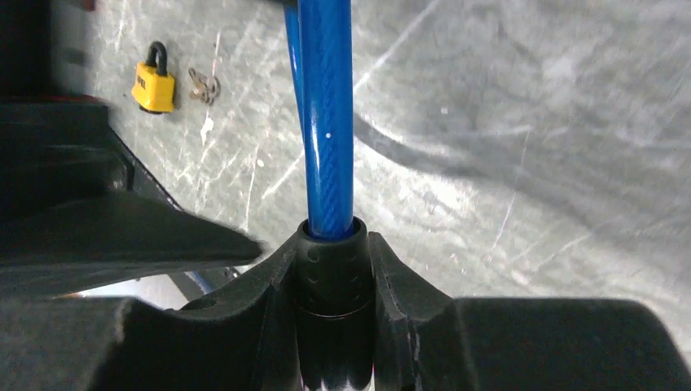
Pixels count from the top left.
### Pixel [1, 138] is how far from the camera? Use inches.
Around 4.4 in.

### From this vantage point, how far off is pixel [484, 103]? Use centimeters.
Around 18.4 cm.

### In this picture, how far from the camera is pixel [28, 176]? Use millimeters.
Around 120 mm.

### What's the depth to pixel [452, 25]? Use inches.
Around 7.3 in.

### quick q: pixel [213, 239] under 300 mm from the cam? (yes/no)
Yes.

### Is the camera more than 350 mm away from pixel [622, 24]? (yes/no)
No.

